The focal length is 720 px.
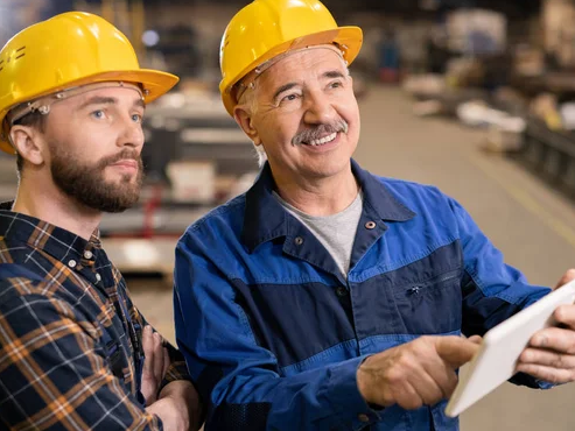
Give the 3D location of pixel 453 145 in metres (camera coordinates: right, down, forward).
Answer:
(3.12, -1.33, 13.44)

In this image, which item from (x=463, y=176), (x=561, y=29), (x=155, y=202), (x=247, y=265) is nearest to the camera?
(x=247, y=265)

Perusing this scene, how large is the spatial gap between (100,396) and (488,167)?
10.8 m

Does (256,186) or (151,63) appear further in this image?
(151,63)

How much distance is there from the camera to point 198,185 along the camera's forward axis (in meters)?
7.62

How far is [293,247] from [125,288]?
0.53 metres

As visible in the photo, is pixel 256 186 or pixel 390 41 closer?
pixel 256 186

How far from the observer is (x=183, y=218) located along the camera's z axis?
739 cm

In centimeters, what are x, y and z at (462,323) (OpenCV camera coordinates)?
(56, 35, 229)

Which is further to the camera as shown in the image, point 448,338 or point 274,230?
point 274,230

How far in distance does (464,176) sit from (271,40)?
933cm

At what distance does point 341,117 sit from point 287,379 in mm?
772

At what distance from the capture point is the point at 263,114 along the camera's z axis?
6.96 ft

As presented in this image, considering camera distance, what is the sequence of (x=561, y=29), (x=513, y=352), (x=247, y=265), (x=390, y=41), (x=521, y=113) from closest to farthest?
(x=513, y=352) < (x=247, y=265) < (x=521, y=113) < (x=561, y=29) < (x=390, y=41)

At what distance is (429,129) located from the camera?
15.1 m

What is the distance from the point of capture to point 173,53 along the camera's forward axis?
23.8m

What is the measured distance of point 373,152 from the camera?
12.7 meters

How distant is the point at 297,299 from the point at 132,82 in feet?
2.54

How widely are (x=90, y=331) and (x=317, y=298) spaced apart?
0.62 m

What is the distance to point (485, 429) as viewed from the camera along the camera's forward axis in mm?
4639

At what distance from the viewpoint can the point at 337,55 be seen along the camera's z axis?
2.20 m

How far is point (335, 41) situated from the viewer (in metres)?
2.23

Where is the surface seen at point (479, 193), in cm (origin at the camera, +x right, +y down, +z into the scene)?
(271, -30, 1003)
